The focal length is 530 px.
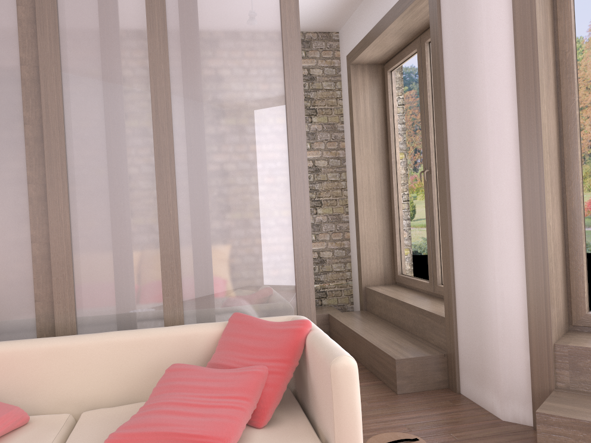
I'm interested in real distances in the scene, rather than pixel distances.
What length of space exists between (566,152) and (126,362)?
2.68 m

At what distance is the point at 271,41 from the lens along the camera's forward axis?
2.83 m

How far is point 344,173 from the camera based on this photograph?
5841mm

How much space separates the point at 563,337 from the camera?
300cm

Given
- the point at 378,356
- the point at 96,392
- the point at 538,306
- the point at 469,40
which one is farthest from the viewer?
the point at 378,356

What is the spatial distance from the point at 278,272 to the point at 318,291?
301cm

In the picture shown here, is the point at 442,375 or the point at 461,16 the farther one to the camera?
the point at 442,375

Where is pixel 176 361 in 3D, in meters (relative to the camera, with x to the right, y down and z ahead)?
(-0.56, 0.66, 2.48)

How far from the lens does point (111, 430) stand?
2111mm

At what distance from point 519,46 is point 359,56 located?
95.1 inches

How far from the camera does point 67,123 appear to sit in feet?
8.79

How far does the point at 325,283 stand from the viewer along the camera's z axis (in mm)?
5803

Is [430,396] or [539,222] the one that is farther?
[430,396]

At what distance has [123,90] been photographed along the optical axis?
8.96 ft

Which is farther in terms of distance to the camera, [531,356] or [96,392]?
[531,356]

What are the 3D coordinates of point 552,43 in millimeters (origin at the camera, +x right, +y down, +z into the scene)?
(1496, -1038, 3085)

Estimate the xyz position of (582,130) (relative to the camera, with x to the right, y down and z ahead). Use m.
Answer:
(1.66, -0.53, 3.07)

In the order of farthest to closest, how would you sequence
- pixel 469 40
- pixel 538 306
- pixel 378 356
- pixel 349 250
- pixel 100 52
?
pixel 349 250 > pixel 378 356 > pixel 469 40 > pixel 538 306 > pixel 100 52

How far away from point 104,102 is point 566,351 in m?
2.77

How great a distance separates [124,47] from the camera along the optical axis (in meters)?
2.73

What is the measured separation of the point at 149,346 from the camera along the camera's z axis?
246 cm

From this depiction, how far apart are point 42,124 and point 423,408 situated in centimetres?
275

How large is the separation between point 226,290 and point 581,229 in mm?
2067
